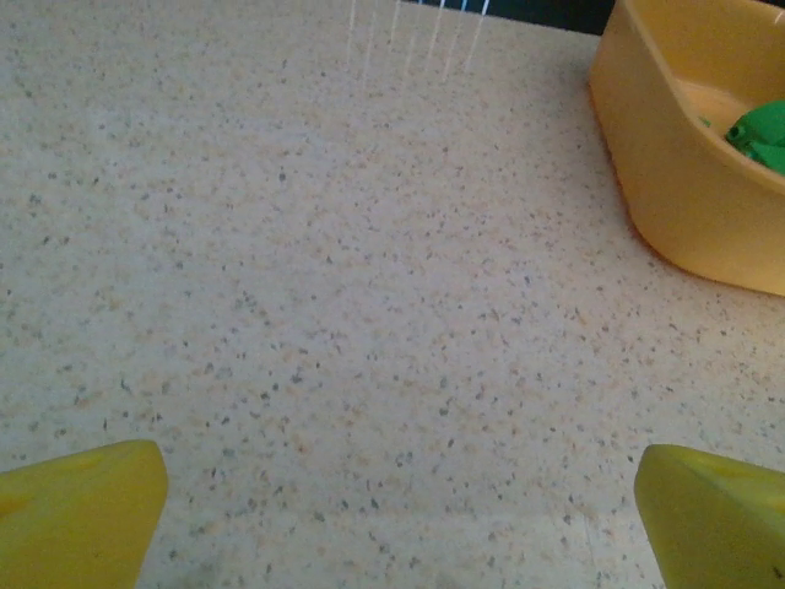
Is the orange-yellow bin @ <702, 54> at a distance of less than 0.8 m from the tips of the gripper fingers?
Yep

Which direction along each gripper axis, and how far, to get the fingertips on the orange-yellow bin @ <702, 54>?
0.222 m to the right, 0.072 m up, 0.328 m forward

